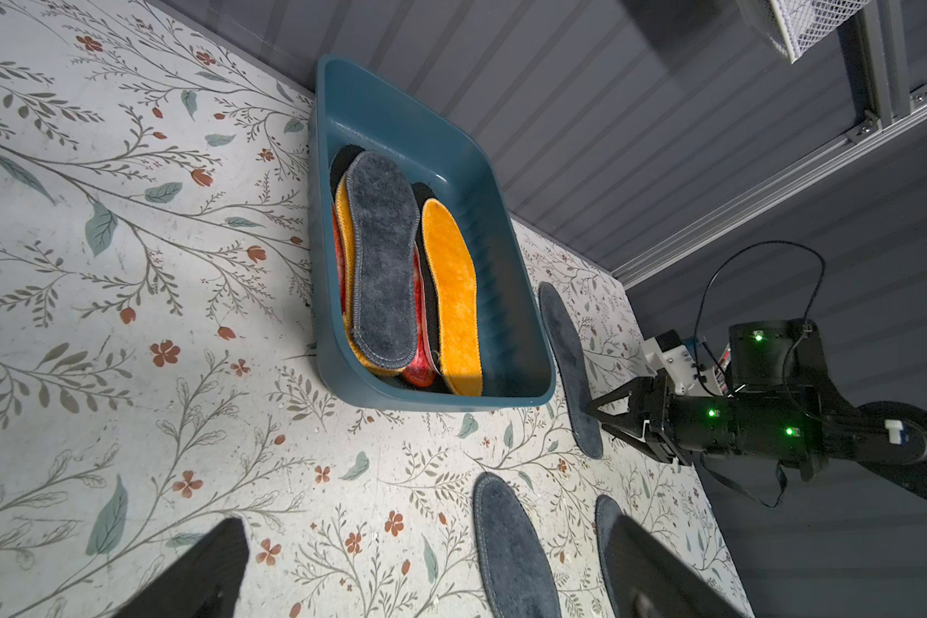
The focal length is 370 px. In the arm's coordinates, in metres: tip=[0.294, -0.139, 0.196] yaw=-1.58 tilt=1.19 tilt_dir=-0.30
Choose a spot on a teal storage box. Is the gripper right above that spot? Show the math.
Teal storage box: pixel (365, 112)
Going straight down, the gripper lands at: (245, 575)
Error right in the image ~ 0.005 m
Error up in the image ~ 0.430 m
Image right, in the arm's axes = (cos(yaw), sin(yaw)) = (cos(-1.58), sin(-1.58)) = (-0.009, -1.000)
Image up, in the arm's axes = (-sin(yaw), cos(yaw)) = (1.000, -0.009)
Move = error right * image right + error up * image up = 0.005 * (-0.009, -1.000) + 0.430 * (1.000, -0.009) = (0.430, -0.009) m
Goal = tip + move = (0.294, -0.139) + (0.430, -0.009) = (0.724, -0.148) m
Length of the move = sqrt(0.430**2 + (-0.009)**2) = 0.430 m
Lined up (within 0.02 m)? 0.430 >= 0.02, so no
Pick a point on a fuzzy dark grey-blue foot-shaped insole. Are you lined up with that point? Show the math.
Fuzzy dark grey-blue foot-shaped insole: pixel (383, 208)
Going straight down, the gripper lands at: (245, 575)
Error right in the image ~ 0.037 m
Error up in the image ~ 0.282 m
Image right, in the arm's axes = (cos(yaw), sin(yaw)) = (cos(-1.58), sin(-1.58)) = (-0.009, -1.000)
Image up, in the arm's axes = (-sin(yaw), cos(yaw)) = (1.000, -0.009)
Move = error right * image right + error up * image up = 0.037 * (-0.009, -1.000) + 0.282 * (1.000, -0.009) = (0.282, -0.040) m
Goal = tip + move = (0.294, -0.139) + (0.282, -0.040) = (0.576, -0.179) m
Length of the move = sqrt(0.282**2 + (-0.040)**2) = 0.285 m
Lined up (within 0.02 m)? 0.285 >= 0.02, so no
